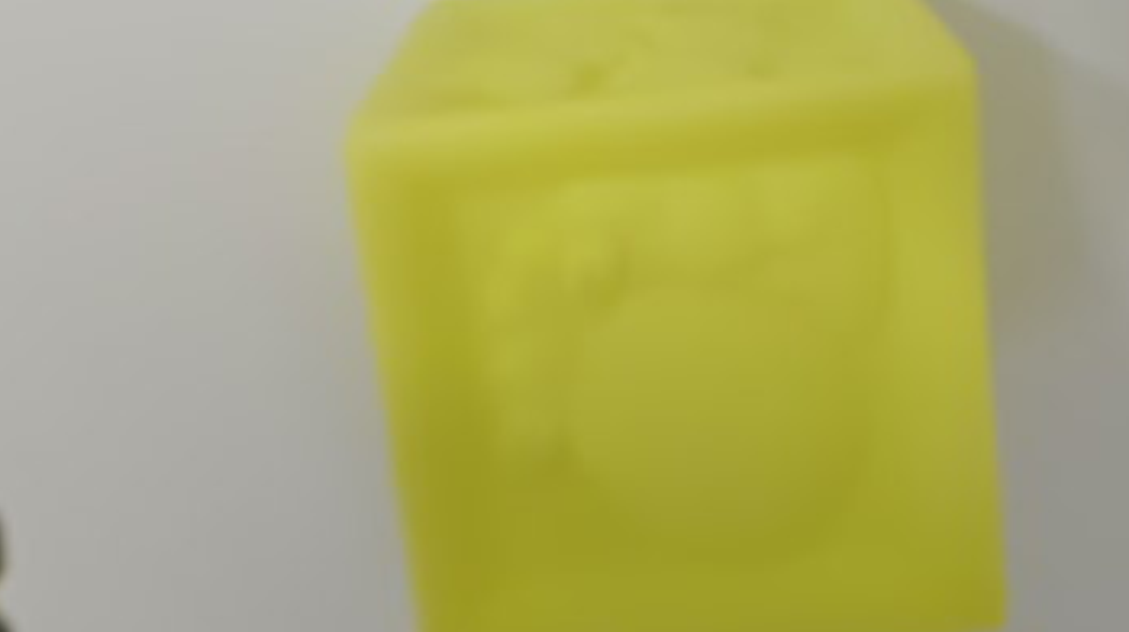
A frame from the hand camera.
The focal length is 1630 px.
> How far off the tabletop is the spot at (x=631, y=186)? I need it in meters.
Approximately 0.048 m.
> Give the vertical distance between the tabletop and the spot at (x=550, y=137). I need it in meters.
Approximately 0.048 m.
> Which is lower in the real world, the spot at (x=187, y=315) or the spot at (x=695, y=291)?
The spot at (x=187, y=315).
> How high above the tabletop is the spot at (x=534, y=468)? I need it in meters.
Approximately 0.048 m.
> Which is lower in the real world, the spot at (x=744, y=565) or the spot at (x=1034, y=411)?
The spot at (x=1034, y=411).
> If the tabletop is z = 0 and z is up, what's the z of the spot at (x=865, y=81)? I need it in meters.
Approximately 0.047 m.
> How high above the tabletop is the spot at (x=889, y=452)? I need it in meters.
Approximately 0.048 m.
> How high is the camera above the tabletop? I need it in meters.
Approximately 0.184 m.
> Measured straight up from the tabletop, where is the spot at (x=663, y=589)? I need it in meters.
Approximately 0.048 m.
